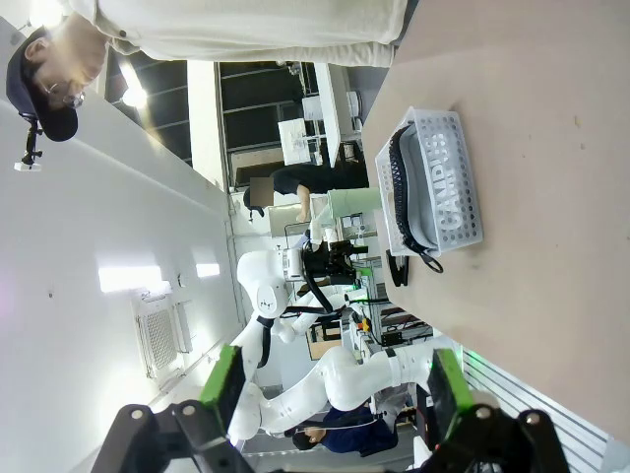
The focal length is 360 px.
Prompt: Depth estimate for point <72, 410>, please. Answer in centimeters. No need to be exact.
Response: I'd estimate 209 centimeters.

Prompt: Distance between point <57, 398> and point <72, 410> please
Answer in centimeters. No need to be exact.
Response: Estimated: 18 centimeters.

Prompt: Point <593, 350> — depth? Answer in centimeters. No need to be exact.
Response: That's 27 centimeters.

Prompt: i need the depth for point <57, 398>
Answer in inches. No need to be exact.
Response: Approximately 78 inches.

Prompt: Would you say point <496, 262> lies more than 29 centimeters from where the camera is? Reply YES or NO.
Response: YES

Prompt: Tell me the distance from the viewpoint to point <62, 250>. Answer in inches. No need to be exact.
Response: 94 inches, roughly.

